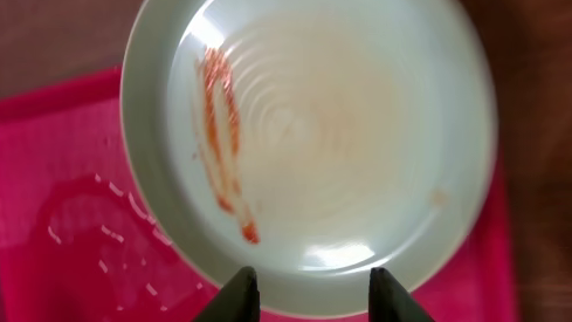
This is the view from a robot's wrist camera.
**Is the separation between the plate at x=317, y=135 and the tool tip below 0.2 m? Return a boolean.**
true

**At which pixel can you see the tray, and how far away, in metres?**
x=49, y=264, 0.297 m

